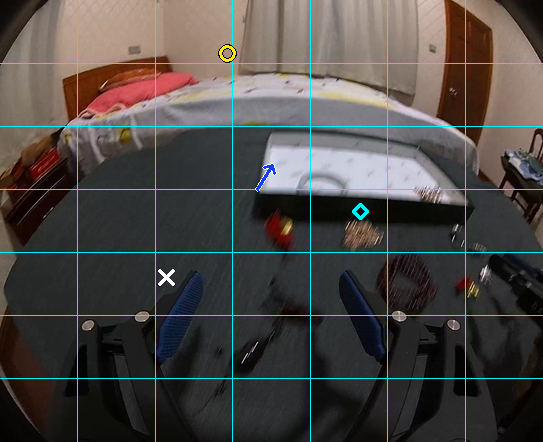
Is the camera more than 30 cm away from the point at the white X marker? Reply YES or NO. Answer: NO
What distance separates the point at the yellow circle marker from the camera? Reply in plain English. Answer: I'd say 150.9 cm.
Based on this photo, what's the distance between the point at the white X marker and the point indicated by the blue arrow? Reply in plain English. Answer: Around 23.0 cm.
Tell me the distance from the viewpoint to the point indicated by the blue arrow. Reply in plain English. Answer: Somewhere near 32.7 cm.
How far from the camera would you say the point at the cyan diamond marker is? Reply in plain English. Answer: Estimated at 22.2 cm.
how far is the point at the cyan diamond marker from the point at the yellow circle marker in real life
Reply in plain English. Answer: Best guess: 211.1 cm.
